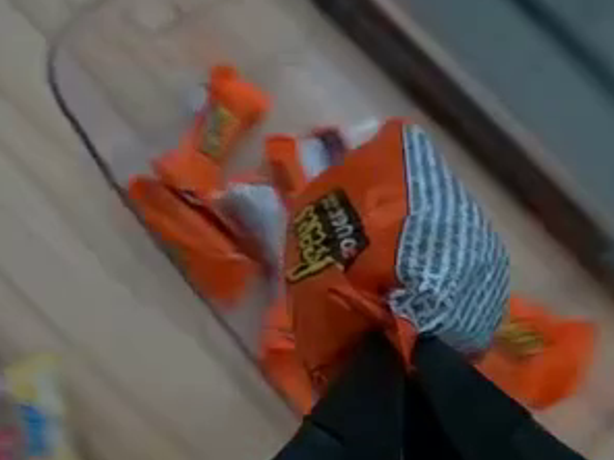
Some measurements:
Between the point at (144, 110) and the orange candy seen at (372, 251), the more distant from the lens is the point at (144, 110).
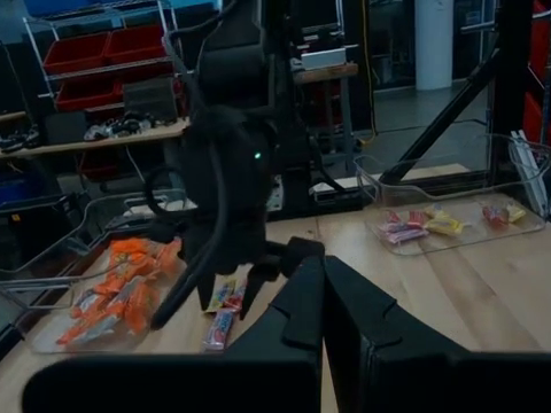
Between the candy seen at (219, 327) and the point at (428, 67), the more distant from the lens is the point at (428, 67).
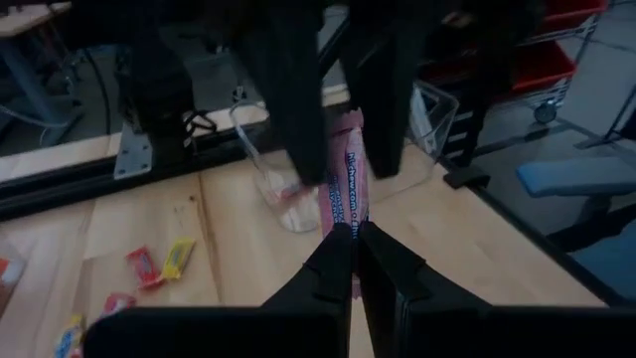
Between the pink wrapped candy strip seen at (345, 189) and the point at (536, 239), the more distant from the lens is the point at (536, 239).
